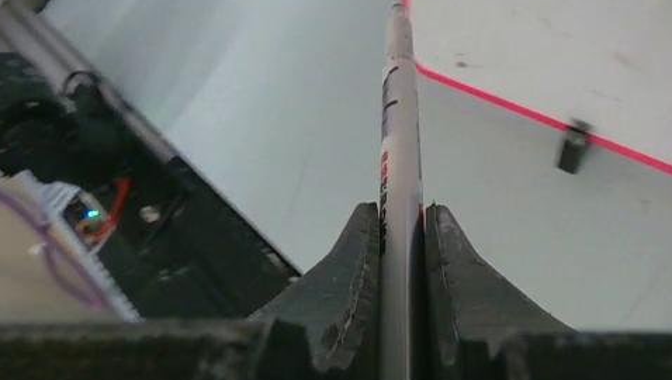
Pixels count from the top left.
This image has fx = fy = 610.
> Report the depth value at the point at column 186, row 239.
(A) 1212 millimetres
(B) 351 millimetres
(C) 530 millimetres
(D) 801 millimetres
C
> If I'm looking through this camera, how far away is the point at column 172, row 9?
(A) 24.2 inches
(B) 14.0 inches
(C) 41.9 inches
A
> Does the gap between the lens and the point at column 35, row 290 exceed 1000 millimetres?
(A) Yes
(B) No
B
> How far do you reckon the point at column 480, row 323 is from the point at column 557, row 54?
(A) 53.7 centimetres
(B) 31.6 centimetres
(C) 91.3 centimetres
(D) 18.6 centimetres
B
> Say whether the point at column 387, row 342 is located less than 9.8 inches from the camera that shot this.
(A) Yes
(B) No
A
